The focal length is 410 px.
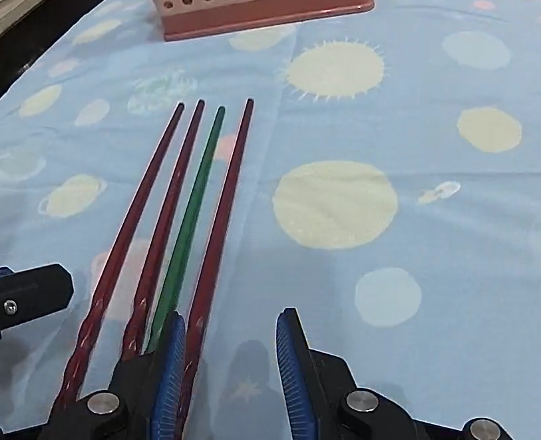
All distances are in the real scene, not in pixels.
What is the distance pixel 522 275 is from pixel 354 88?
141 millimetres

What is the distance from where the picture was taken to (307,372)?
91mm

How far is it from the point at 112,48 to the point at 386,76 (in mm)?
269

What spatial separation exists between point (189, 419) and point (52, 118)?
10.50 inches

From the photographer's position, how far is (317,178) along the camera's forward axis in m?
0.188

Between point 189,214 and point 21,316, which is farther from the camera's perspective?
point 189,214

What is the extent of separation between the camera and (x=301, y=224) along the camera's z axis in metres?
0.174

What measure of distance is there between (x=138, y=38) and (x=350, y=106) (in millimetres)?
244

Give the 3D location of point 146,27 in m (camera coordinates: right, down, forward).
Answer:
(-0.122, -0.197, 0.374)

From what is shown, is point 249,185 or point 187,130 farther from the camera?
point 187,130

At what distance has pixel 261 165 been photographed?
0.202 m

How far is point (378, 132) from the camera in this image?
201 mm

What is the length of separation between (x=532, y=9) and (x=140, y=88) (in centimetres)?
32.9

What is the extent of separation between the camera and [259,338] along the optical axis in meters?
0.144

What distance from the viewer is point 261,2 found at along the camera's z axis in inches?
11.73

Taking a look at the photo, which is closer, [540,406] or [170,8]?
[540,406]

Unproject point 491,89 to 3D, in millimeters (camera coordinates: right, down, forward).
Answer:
(128, -74, 205)

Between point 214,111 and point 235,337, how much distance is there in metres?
0.146

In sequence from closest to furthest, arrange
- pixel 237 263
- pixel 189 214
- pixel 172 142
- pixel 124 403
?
pixel 124 403 < pixel 237 263 < pixel 189 214 < pixel 172 142

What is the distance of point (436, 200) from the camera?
0.167m

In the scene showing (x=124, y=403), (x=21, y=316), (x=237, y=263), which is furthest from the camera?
(x=237, y=263)

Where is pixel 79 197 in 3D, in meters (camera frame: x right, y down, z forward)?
(-0.108, -0.013, 0.217)

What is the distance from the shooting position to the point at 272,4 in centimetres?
29.8
